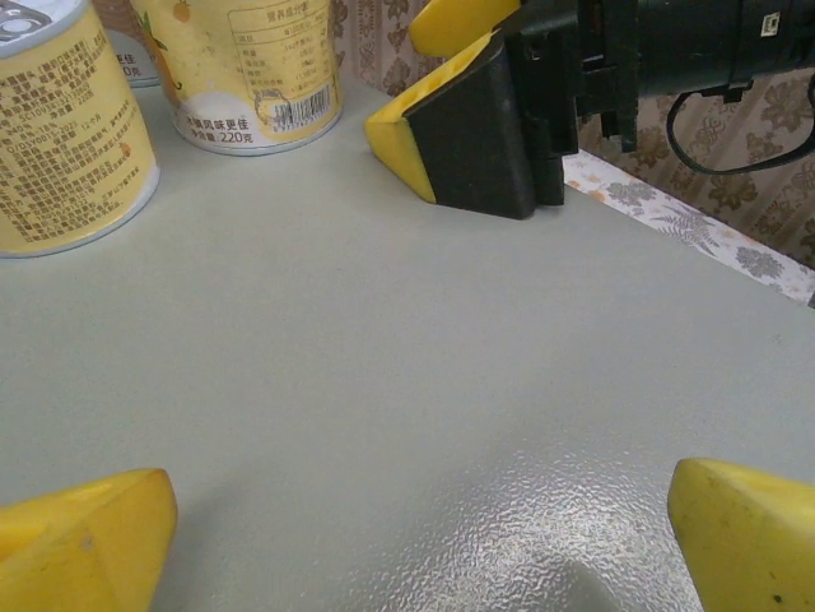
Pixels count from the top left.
How far must the arm move sideways so the gripper is aligned with the yellow can at (247, 66) (meters)? Tell me briefly.
I'd say 0.060 m to the left.

If the hand keeps moving straight where it points, how far until the fingertips are level with the yellow can at (247, 66) (meters)? Tell me briefly.
0.123 m more.

How much up or down, in end-effector terms, separates the jaws' aim from the yellow can at (247, 66) (meters)? Tell me briefly.
Just 0.072 m up.

